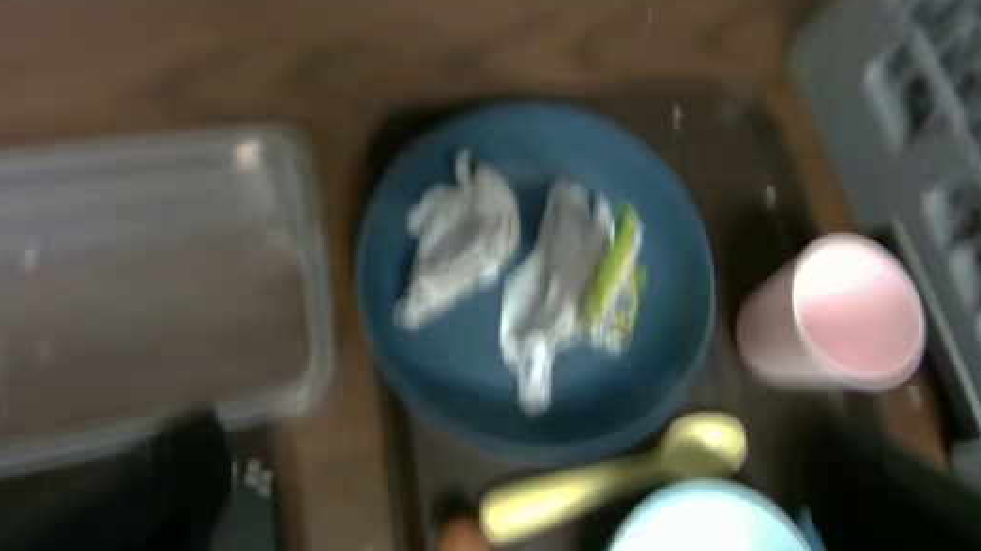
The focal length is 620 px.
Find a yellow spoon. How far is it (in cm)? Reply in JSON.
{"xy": [536, 502], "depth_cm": 33.4}
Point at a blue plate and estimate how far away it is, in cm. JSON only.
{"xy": [544, 141], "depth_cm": 38.7}
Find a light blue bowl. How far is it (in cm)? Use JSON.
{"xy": [709, 523], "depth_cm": 32.6}
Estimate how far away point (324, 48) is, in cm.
42.7
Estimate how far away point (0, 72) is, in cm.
38.6
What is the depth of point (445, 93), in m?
0.428
